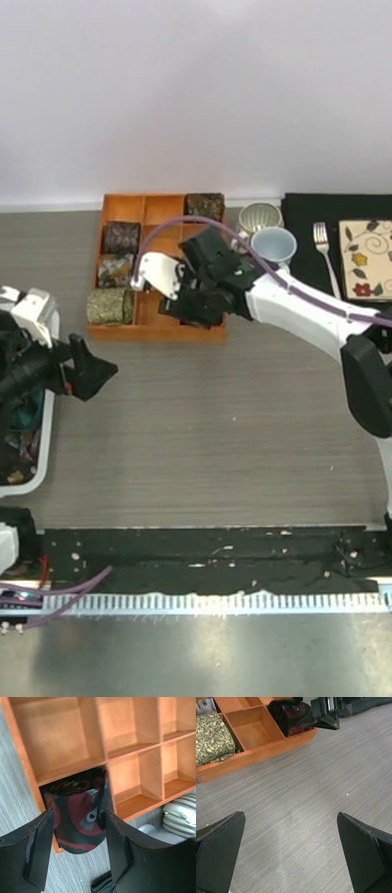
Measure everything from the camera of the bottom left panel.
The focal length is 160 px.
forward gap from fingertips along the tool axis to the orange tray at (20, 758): 4 cm
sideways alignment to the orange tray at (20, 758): Left: 5 cm
